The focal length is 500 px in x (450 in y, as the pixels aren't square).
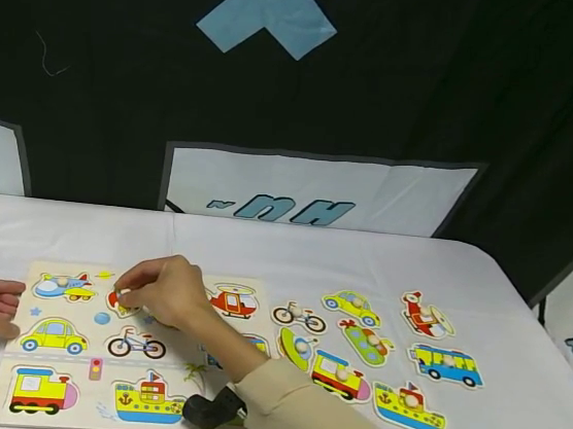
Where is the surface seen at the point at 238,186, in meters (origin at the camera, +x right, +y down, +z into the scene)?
(-0.068, -0.044, 0.713)

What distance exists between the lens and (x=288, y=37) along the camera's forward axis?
54.3 centimetres

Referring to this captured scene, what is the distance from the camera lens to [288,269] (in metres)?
0.706

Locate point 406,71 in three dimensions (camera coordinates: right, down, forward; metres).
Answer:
(0.129, -0.180, 0.610)

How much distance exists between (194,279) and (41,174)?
0.962 feet

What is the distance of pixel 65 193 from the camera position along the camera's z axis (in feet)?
2.189

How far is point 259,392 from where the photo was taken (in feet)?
1.426

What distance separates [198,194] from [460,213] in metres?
0.382

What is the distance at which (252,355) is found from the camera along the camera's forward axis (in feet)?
1.518

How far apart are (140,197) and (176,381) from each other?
11.77 inches

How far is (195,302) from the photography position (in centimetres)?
49.7

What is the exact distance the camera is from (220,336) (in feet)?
1.541

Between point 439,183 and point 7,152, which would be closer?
point 7,152

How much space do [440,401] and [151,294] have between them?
0.337m

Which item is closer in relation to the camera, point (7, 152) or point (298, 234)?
point (7, 152)

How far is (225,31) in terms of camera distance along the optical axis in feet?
1.725

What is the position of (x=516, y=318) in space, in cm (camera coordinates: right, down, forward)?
(28.3, 14.9, 75.0)

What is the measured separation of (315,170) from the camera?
0.708 m

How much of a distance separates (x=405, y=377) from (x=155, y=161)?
407mm

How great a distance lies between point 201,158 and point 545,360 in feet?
1.620
